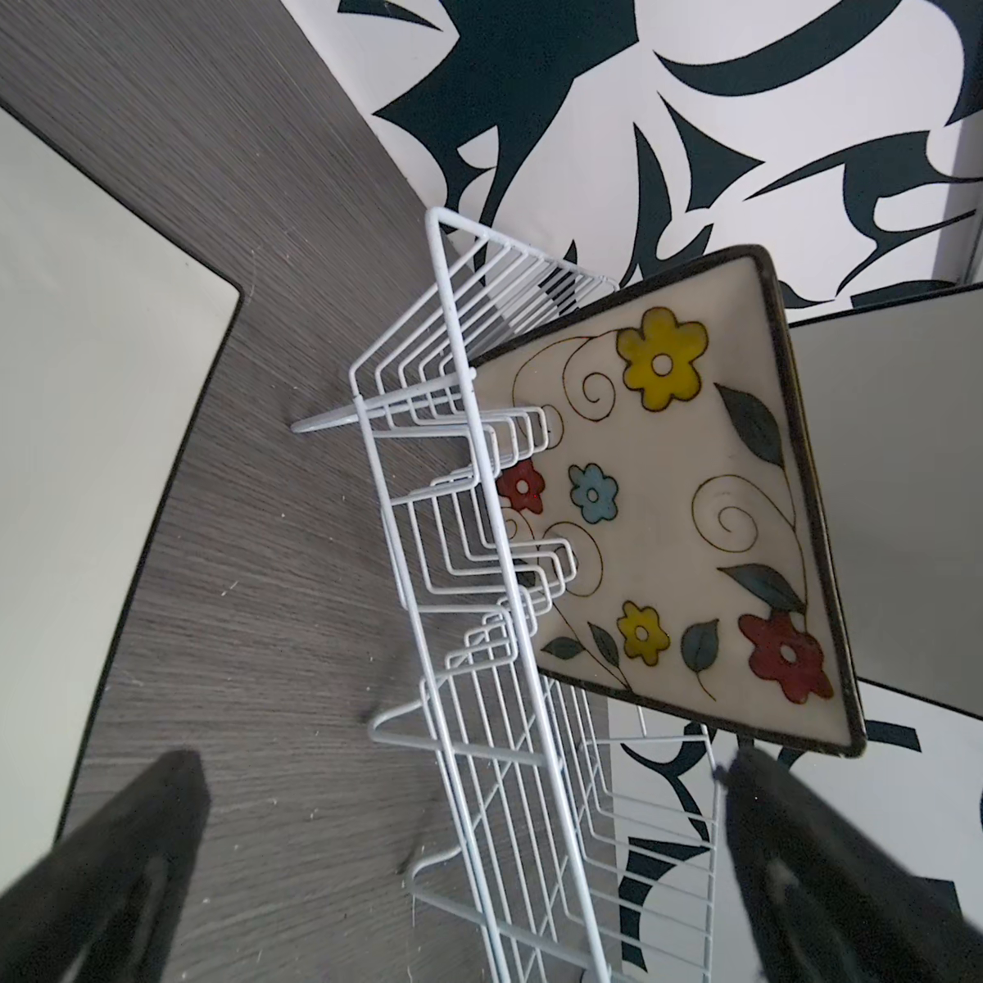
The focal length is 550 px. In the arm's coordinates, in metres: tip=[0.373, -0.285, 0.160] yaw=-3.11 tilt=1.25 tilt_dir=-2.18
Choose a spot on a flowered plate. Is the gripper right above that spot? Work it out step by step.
Flowered plate: pixel (672, 510)
Going straight down, the gripper lands at: (14, 764)
Offset right in the image ≈ 0.198 m
Offset up in the image ≈ 0.103 m
Image right, in the arm's axes = (cos(yaw), sin(yaw)) = (cos(-3.11), sin(-3.11)) = (-1.000, -0.032)
Image up, in the arm's axes = (-sin(yaw), cos(yaw)) = (0.032, -1.000)
Move = offset right * image right + offset up * image up = 0.198 * (-1.000, -0.032) + 0.103 * (0.032, -1.000) = (-0.195, -0.109) m
Target = tip + move = (0.373, -0.285) + (-0.195, -0.109) = (0.178, -0.394) m
Length of the move = sqrt((-0.195)^2 + (-0.109)^2) = 0.223 m
Lined up (within 0.02 m)? 0.223 >= 0.02, so no
